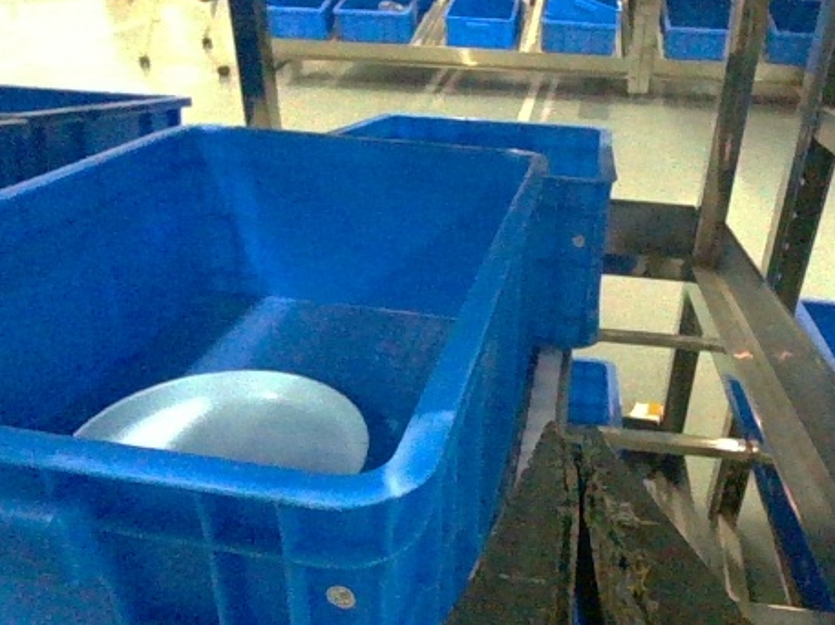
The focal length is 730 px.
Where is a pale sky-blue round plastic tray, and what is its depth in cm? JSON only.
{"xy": [231, 421], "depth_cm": 51.7}
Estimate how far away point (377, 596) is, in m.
0.235
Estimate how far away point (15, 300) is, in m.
0.468
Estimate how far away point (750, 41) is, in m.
0.938
